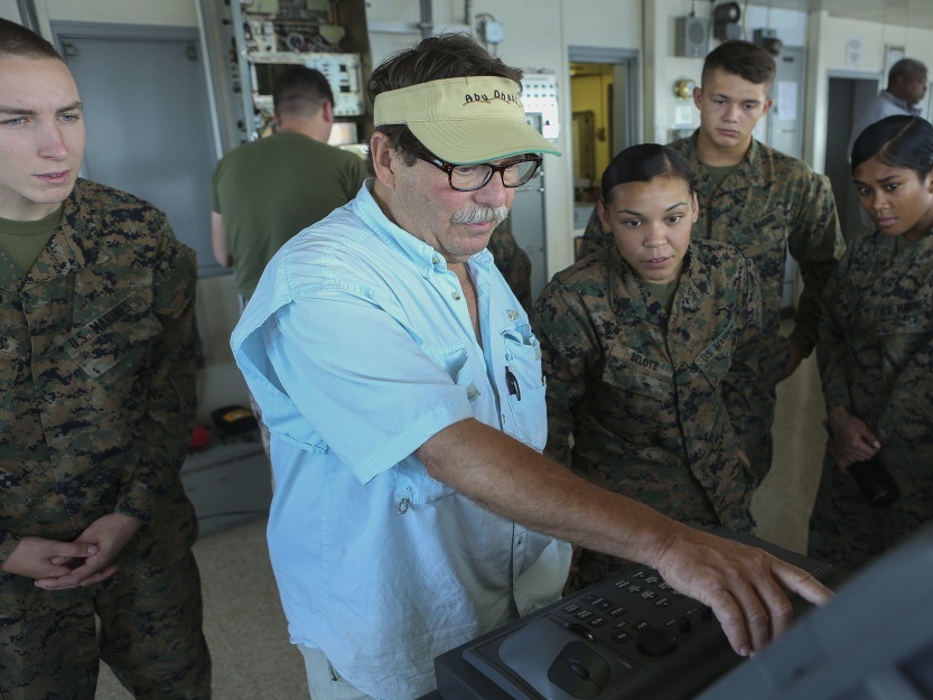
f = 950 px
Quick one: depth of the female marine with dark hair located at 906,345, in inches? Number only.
75.4
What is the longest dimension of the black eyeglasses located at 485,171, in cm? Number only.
15.7
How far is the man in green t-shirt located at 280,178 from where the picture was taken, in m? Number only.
2.478
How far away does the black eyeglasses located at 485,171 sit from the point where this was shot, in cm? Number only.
124.8
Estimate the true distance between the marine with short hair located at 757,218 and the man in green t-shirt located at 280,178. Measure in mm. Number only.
1230
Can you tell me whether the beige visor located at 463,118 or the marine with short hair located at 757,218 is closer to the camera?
beige visor
